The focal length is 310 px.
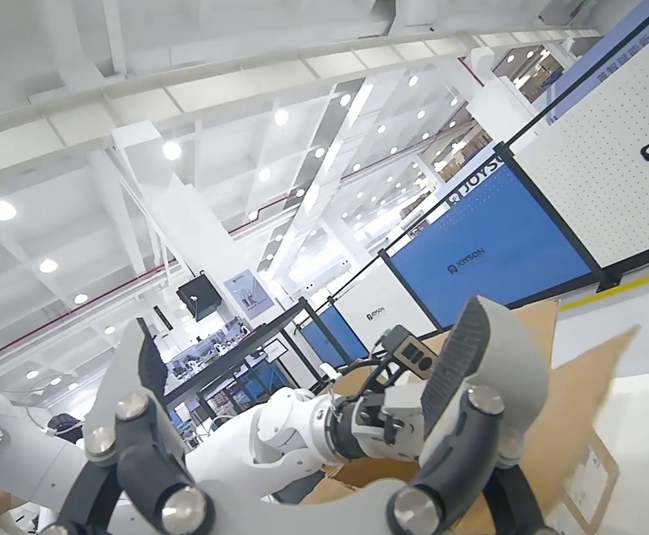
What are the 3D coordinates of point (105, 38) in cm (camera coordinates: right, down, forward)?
(-268.0, -279.2, 364.3)

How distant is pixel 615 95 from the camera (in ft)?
5.31

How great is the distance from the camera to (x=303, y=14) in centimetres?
483.7

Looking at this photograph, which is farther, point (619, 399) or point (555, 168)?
point (555, 168)

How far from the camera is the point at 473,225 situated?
254.0 centimetres

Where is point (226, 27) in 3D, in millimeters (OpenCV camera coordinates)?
(-1402, -3389, 4392)

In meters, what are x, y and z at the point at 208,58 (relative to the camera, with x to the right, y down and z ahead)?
(-1.720, -3.039, 4.547)

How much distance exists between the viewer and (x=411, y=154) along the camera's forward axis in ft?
25.61

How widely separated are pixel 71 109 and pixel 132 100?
0.72 meters

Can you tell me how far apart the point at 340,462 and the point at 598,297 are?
7.917ft

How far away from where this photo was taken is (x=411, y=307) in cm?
329.3

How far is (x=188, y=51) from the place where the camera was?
432.9cm

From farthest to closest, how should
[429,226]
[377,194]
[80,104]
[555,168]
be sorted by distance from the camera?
1. [377,194]
2. [80,104]
3. [429,226]
4. [555,168]

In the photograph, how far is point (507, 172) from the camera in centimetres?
221.1

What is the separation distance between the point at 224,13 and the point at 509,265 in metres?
4.82

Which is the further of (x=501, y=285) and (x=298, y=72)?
(x=298, y=72)

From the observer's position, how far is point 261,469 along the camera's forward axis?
34.2 cm

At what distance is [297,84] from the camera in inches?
191.10

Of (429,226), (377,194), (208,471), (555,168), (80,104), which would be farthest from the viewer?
(377,194)

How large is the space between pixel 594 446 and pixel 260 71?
5569 millimetres

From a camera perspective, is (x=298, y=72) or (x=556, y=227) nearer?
(x=556, y=227)

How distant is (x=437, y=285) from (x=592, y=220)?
1328 mm

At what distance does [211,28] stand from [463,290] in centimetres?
474.7
